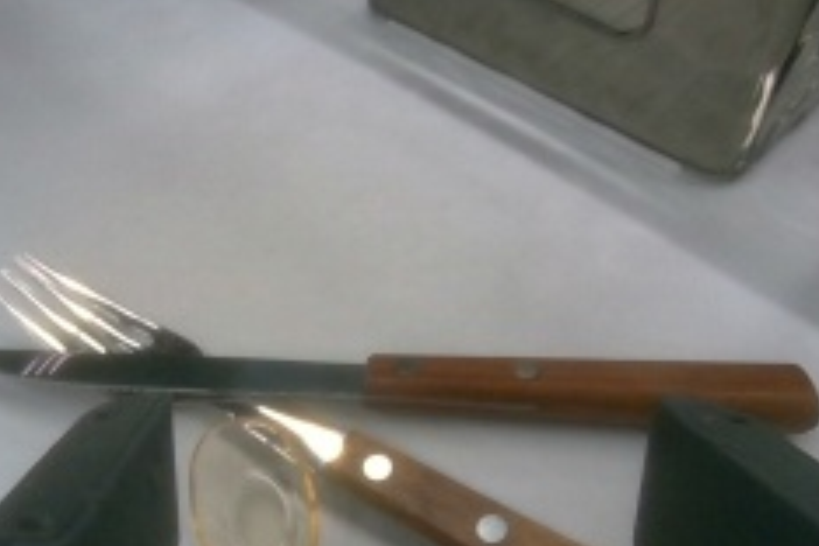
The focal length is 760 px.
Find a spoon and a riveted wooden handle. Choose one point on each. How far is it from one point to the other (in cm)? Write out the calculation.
Spoon: at (253, 502), depth ≈ 17.6 cm
Riveted wooden handle: at (572, 390), depth ≈ 16.9 cm
Difference across the image ≈ 7.6 cm
Depth difference = 17.6 - 16.9 = 0.7 cm
Total distance = √(difference across the image² + depth difference²) = √(7.6² + 0.7²) = 7.6 cm
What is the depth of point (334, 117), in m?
0.248
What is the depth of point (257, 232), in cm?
22.4
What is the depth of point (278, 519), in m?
0.173
